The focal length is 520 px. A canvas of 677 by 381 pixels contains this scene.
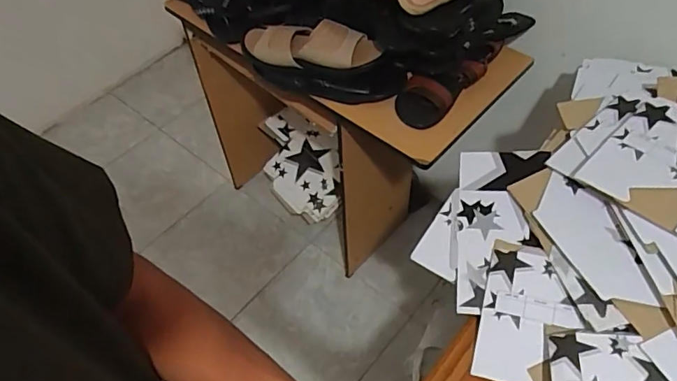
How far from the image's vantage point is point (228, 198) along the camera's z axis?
188.8cm

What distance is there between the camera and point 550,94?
1.232 m

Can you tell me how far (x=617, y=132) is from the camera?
0.776 meters

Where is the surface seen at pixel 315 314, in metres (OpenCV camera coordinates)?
(-0.070, 0.377, 1.584)

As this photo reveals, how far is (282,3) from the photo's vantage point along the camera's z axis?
3.897 ft

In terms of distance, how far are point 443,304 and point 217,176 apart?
938 mm

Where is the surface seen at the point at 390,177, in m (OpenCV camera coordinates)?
(0.152, -0.037, 1.491)

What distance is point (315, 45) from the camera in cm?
103.6

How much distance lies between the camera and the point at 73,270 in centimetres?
32.2

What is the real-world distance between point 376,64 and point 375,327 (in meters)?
0.856

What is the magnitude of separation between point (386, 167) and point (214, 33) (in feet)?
1.849

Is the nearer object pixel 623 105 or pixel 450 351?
pixel 450 351

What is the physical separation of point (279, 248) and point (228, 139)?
16.29 inches

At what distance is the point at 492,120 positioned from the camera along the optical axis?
1345mm

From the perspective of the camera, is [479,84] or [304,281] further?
[304,281]

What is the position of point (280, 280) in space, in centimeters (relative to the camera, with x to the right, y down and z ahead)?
(-18.4, 28.7, 165.6)

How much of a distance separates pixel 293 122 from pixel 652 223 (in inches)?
45.79

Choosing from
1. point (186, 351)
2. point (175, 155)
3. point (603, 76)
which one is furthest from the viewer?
point (175, 155)

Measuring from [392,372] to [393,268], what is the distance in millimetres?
337

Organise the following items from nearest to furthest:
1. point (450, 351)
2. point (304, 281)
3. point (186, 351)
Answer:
point (186, 351)
point (450, 351)
point (304, 281)

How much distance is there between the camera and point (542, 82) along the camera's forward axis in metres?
1.224

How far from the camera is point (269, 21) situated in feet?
4.017

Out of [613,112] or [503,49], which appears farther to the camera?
[503,49]
